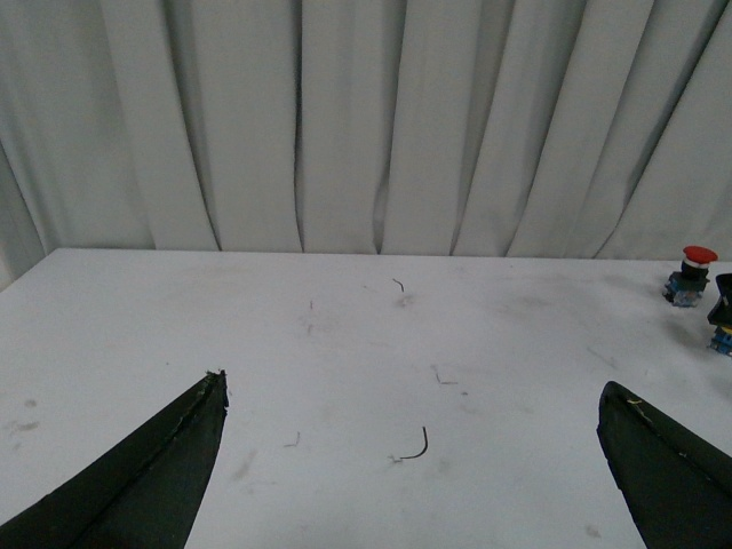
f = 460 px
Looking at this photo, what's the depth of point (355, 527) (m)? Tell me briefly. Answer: The camera's distance to point (355, 527) comes out to 0.332 meters.
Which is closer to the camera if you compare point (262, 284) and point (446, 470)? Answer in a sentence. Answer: Of point (262, 284) and point (446, 470), the shallower in depth is point (446, 470).
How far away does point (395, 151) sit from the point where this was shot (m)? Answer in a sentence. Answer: From the viewpoint of this photo, point (395, 151) is 0.584 meters away.
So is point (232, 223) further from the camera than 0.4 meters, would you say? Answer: yes
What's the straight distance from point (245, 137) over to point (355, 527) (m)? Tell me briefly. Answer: The 3D distance between point (245, 137) and point (355, 527) comes to 0.455 meters.
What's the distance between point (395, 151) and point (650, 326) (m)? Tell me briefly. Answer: The distance separating point (395, 151) and point (650, 326) is roughly 0.388 meters.
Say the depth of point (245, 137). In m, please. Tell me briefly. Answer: From the lens, point (245, 137) is about 0.570 meters away.
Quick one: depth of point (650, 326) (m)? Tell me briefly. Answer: From the lens, point (650, 326) is about 0.565 meters away.
